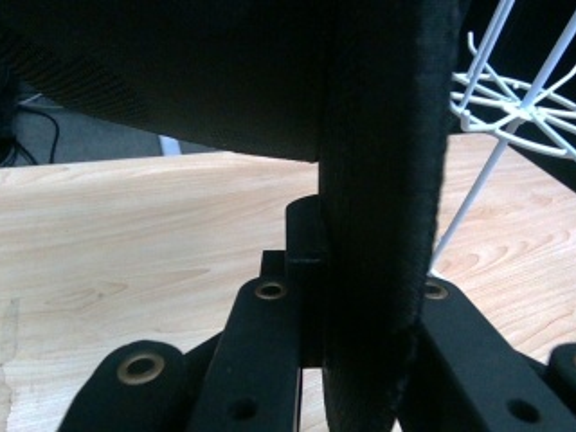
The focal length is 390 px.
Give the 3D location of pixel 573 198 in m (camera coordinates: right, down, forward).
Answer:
(0.421, -0.025, 0.569)

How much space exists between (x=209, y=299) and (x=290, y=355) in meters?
0.289

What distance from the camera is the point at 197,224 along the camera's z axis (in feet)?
1.321

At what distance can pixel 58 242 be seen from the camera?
1.171 feet

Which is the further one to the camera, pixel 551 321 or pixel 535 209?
pixel 535 209

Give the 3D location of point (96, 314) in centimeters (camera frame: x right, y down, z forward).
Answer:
(-15.1, 7.7, 30.8)

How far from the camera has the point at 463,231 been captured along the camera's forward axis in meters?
0.467

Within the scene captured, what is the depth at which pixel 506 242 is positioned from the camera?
0.465 m

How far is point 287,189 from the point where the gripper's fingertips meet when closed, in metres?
0.361

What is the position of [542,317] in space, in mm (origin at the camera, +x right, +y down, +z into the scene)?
(252, 101, 382)

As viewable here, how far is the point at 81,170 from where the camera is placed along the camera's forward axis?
440 mm

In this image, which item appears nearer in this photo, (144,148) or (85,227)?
(85,227)

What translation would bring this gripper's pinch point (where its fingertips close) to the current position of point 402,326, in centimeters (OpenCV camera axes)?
(0.6, 0.9, -5.6)

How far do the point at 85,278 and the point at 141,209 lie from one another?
96mm

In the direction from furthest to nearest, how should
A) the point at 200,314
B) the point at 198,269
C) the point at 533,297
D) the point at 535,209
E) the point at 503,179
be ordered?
the point at 503,179 > the point at 535,209 > the point at 533,297 > the point at 198,269 > the point at 200,314

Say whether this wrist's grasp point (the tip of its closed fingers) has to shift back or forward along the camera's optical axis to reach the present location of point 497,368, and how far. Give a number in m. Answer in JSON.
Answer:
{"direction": "back", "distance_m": 0.057}

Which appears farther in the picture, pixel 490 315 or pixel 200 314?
pixel 490 315

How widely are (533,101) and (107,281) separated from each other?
1.126 feet

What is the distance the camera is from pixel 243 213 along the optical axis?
427 mm

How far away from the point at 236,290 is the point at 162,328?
70 mm

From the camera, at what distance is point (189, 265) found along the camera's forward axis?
0.361 m

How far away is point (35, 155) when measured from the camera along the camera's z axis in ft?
4.521

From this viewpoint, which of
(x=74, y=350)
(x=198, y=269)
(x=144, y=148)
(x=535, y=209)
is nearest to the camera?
(x=74, y=350)

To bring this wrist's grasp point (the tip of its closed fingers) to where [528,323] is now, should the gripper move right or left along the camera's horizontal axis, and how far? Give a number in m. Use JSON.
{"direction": "right", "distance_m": 0.222}

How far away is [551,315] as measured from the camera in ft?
1.264

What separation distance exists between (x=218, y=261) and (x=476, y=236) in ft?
1.002

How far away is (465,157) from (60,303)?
57.9 centimetres
